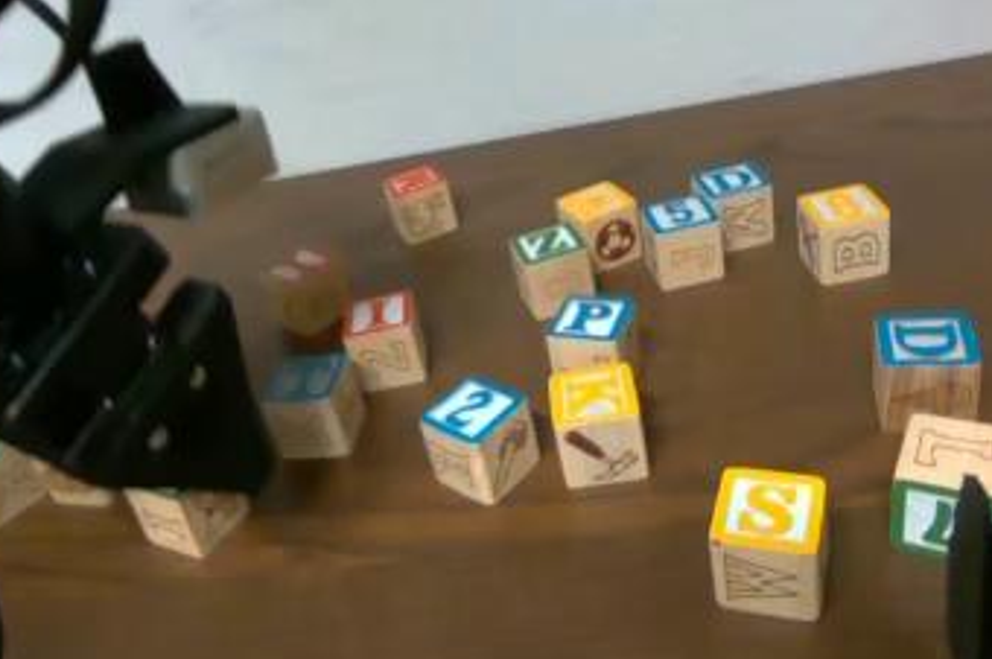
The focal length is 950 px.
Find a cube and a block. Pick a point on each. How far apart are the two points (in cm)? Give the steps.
Cube: at (952, 447), depth: about 27.5 cm
Block: at (771, 502), depth: about 27.3 cm
Gap in the image plane: about 5.6 cm
Depth gap = 27.5 - 27.3 = 0.2 cm
Straight-line distance = sqrt(gap in the image plane^2 + depth gap^2) = sqrt(5.6^2 + 0.2^2) = 5.6 cm
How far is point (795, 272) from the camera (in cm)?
42.1
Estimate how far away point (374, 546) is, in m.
0.336
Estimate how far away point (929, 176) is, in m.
0.466
